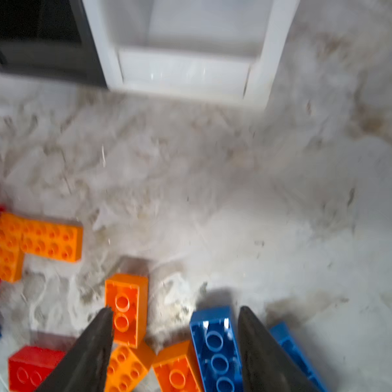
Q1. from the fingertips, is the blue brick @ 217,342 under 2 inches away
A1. No

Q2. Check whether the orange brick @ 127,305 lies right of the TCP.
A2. No

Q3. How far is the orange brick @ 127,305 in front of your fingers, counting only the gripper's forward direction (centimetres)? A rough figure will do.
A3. 6 centimetres

